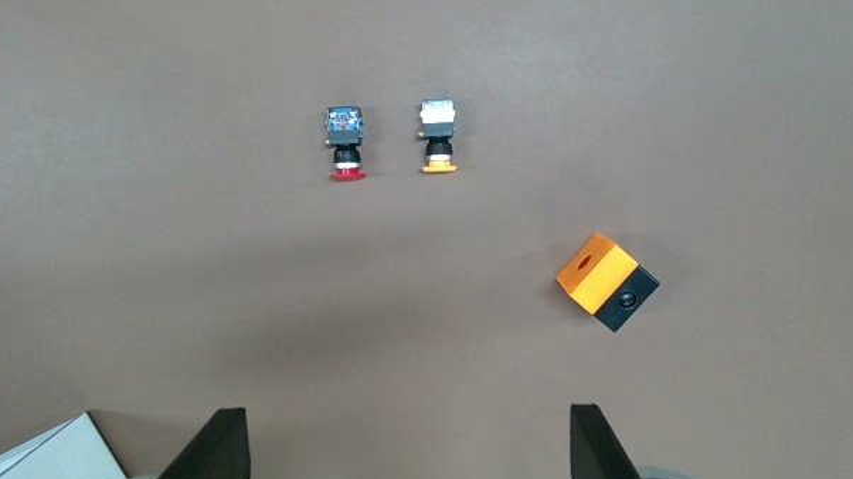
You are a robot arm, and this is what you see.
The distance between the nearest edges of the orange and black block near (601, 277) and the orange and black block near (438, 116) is 163mm.
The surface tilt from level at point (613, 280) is 1 degree.
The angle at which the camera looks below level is 79 degrees.
